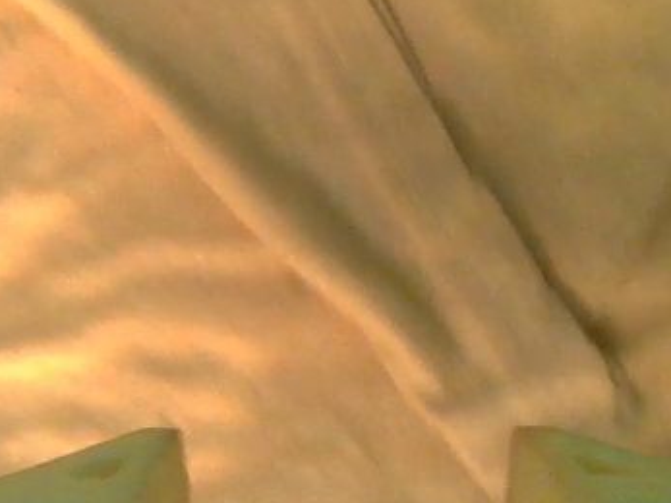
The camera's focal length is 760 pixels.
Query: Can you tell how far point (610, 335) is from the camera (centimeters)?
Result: 16.2 cm
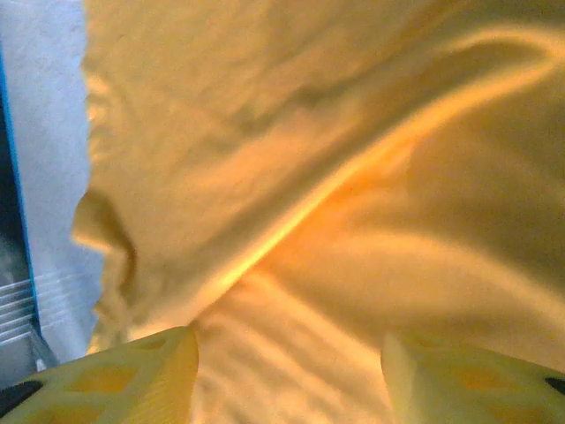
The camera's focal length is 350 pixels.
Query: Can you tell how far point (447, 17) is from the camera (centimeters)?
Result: 10.8 cm
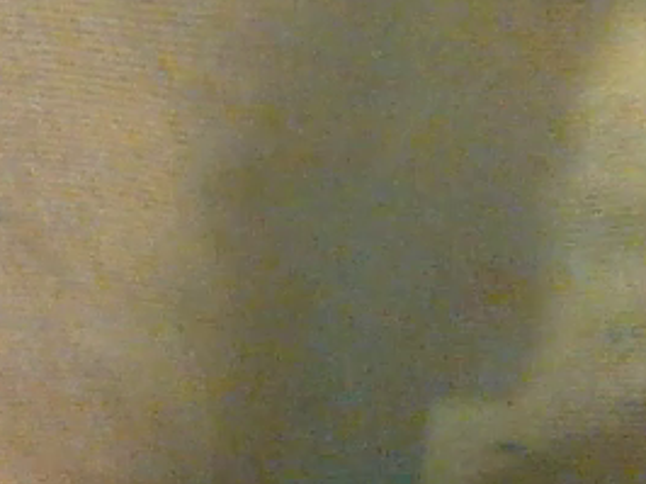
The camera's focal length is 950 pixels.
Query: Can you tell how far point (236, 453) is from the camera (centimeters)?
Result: 9.0 cm
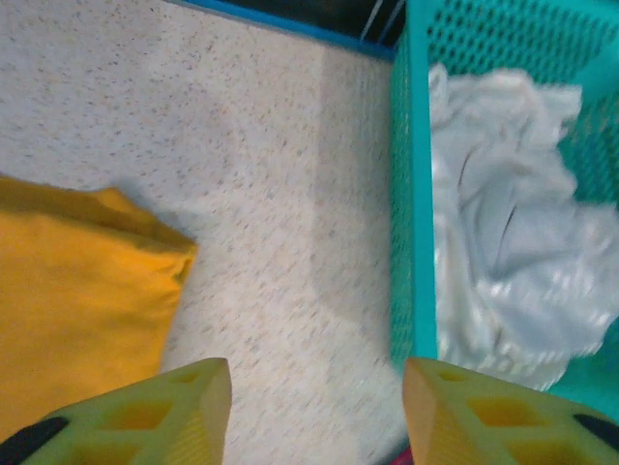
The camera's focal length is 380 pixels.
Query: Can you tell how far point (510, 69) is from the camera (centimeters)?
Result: 35.9 cm
